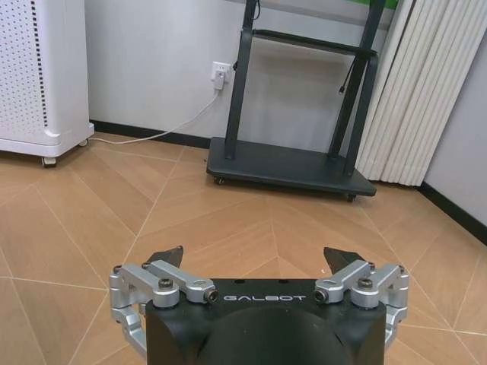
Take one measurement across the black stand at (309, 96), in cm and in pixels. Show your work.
Real size ~ 56.2 cm
Edges: (233, 93), (369, 100)
Apparent size = sqrt((369 - 233)**2 + (100 - 93)**2) = 136 px
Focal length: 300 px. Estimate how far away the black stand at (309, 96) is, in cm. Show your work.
Depth = focal length * real size / apparent size = 300 * 56.2 / 136 = 124.0 cm
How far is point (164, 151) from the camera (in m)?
1.44
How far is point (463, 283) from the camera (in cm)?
88.0
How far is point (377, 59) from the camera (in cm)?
117.8
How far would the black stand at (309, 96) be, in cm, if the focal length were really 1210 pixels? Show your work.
Depth = focal length * real size / apparent size = 1210 * 56.2 / 136 = 500.0 cm
